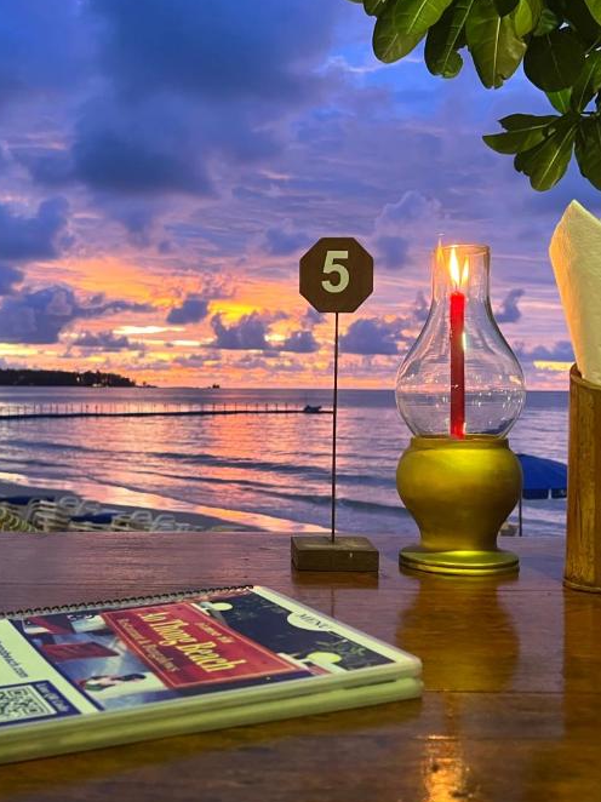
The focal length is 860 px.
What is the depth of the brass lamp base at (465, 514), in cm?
108.6
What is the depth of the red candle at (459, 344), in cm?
115.4
